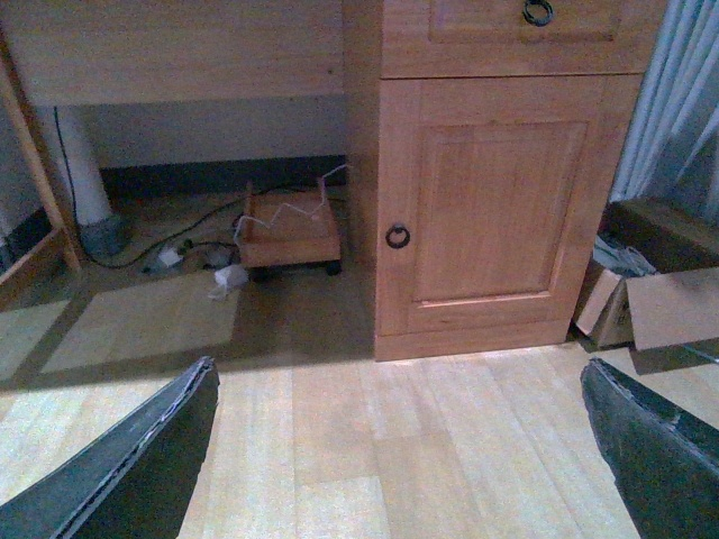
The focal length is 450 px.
**Question:** Give the depth of the point at (17, 325) relative to the camera. In meters, please. Answer in a sentence.
**Answer:** The z-distance from the camera to the point at (17, 325) is 1.032 m.

**Question:** Depth reading at the point at (533, 165) in meters? Answer in a sentence.
**Answer:** The point at (533, 165) is at a depth of 0.727 m.

**Question:** Depth comparison between the point at (495, 410) and the point at (635, 80): which is farther? Answer in a sentence.
**Answer:** Between the point at (495, 410) and the point at (635, 80), the more distant from the lens is the point at (495, 410).

**Question:** Determine whether the point at (590, 48) or the point at (76, 370) is closer to the camera. Answer in a sentence.
**Answer:** In the comparison between the point at (590, 48) and the point at (76, 370), the closer to the camera is the point at (590, 48).

**Question:** Give me the depth of the point at (282, 332). In meters, please. Answer in a sentence.
**Answer:** From the viewpoint of this photo, the point at (282, 332) is 1.004 m away.

**Question:** Determine the distance from the point at (495, 410) to the point at (76, 370). In meters, please. Answer in a sentence.
**Answer:** The point at (495, 410) and the point at (76, 370) are 0.826 m apart.

